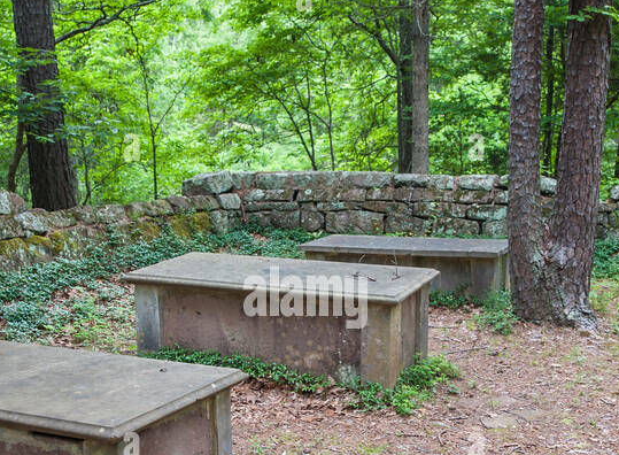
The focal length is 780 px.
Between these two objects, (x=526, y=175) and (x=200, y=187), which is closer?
(x=526, y=175)

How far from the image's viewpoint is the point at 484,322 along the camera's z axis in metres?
7.46

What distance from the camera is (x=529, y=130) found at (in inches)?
295

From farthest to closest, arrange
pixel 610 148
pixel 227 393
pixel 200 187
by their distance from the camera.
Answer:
pixel 610 148
pixel 200 187
pixel 227 393

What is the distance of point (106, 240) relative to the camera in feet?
29.0

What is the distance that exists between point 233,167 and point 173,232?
23.6ft

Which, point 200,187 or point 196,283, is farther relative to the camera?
point 200,187

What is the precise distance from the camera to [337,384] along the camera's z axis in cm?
552

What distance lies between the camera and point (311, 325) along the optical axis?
5629 millimetres

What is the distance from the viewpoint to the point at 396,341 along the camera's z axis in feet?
18.1

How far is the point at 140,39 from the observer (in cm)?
1216

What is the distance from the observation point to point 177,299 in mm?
6021

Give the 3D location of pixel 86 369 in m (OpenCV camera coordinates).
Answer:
(-1.03, 0.66, 3.57)

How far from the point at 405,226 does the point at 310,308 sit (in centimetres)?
562

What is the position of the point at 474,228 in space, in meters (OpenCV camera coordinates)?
(2.26, 0.04, 10.86)

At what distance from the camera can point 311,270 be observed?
5995mm

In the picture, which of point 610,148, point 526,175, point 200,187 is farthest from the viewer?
point 610,148

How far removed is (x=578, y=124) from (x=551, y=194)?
3.11m

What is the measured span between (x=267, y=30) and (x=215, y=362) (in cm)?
732

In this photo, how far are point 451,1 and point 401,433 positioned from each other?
8.96 metres

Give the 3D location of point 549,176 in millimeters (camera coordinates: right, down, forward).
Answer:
(3602, -720, 12048)

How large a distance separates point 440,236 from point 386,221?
2.61ft

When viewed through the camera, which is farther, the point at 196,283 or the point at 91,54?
the point at 91,54
